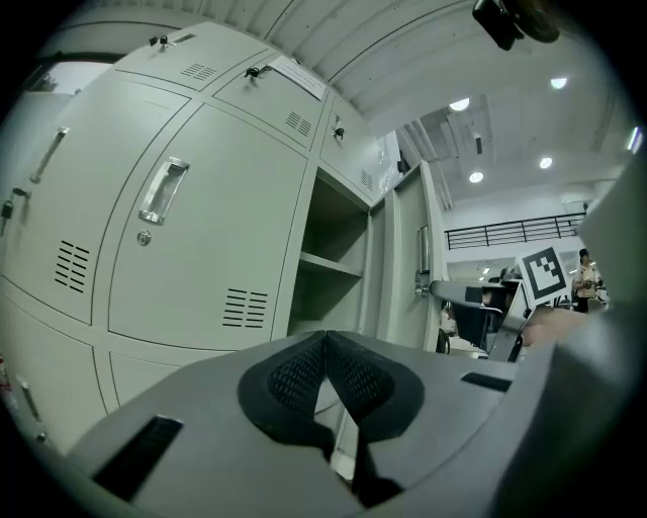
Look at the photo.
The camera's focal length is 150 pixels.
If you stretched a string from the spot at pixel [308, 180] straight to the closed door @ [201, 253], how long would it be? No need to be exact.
0.27m
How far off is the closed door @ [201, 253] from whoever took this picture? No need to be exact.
0.19m
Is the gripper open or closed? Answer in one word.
Closed
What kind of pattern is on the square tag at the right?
Black-and-white blocky squares
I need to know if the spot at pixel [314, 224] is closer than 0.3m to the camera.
no
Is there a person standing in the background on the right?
Yes, there is.
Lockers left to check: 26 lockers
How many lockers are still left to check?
26 lockers
